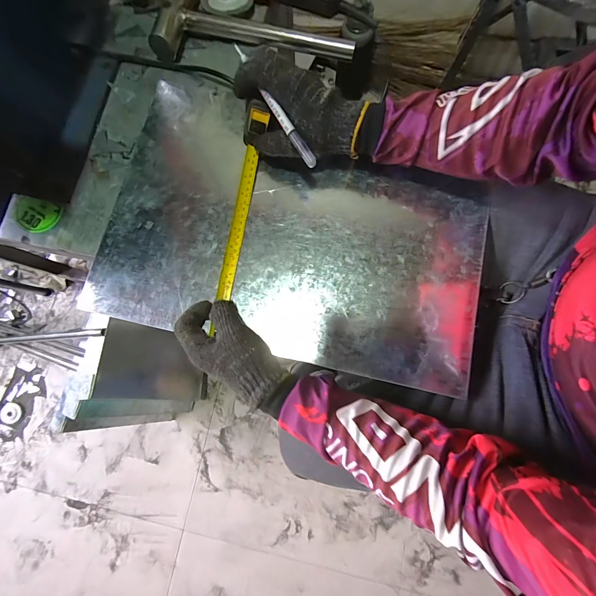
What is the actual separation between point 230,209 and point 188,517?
86.9 cm

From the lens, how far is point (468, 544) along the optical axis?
9.04 inches

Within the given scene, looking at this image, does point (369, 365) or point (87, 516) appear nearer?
point (369, 365)

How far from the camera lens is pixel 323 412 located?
0.985 feet

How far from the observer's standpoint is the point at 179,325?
1.129 feet

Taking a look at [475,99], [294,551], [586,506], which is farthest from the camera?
[294,551]

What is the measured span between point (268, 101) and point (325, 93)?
6.6 centimetres

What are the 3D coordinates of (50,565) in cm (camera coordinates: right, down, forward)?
(-65.7, 71.0, 77.8)

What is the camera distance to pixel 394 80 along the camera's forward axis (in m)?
1.00

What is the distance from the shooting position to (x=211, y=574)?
787 mm

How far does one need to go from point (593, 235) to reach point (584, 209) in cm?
3.4

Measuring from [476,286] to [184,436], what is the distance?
849 millimetres

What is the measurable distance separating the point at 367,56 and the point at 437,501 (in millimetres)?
1139

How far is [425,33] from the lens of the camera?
35.53 inches

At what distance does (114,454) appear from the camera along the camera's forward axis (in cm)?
84.4

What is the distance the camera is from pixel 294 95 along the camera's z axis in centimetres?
33.0

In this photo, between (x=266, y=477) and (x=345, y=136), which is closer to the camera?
(x=345, y=136)

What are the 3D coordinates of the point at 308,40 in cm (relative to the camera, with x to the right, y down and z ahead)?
(1.6, -37.8, 43.0)

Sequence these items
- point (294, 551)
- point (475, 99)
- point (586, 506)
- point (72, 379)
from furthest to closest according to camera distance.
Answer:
1. point (294, 551)
2. point (72, 379)
3. point (475, 99)
4. point (586, 506)

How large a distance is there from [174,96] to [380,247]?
0.38 meters

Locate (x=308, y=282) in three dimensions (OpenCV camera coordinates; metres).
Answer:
(0.014, -0.020, 0.380)

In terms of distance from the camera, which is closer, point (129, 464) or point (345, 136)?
point (345, 136)

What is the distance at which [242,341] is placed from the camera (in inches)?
12.73
